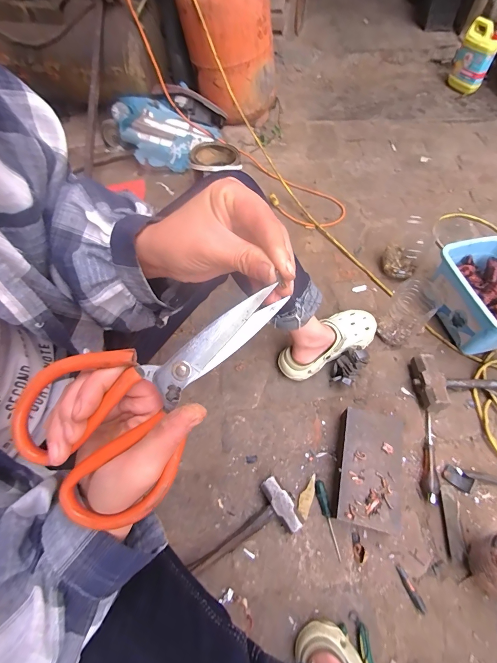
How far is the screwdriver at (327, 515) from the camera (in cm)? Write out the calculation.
Edges: (319, 479), (339, 561)
Real size parallel to the image plane ≈ 17.1 cm
Size in pixels = √((339 − 319)² + (561 − 479)²) = 84 px
Focal length ≈ 320 px
Distance = focal length × real size ÷ size in pixels = 320 × 17.1 ÷ 84 = 65.1 cm
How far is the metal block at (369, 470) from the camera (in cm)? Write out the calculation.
Edges: (373, 411), (367, 529)
Real size parallel to the image plane ≈ 24.6 cm
Size in pixels = √((373 − 367)² + (529 − 411)²) = 118 px
Distance = focal length × real size ÷ size in pixels = 320 × 24.6 ÷ 118 = 66.7 cm
